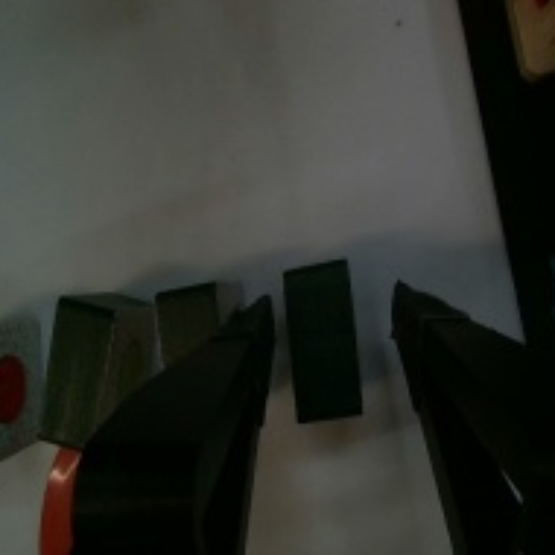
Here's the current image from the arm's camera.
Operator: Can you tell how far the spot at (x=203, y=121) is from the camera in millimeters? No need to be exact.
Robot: 186
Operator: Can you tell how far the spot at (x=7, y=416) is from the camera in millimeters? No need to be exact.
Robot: 178
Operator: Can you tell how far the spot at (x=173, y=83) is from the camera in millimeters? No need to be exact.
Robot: 188
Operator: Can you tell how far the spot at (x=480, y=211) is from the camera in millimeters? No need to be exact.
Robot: 169
